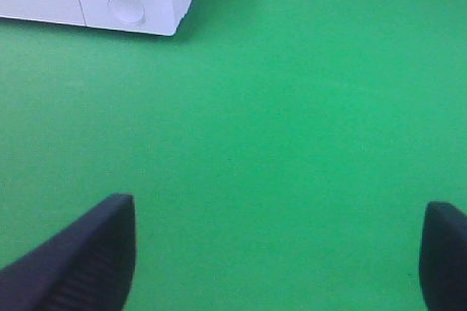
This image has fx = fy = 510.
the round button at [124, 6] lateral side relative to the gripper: Left
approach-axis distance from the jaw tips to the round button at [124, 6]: 16.1 inches
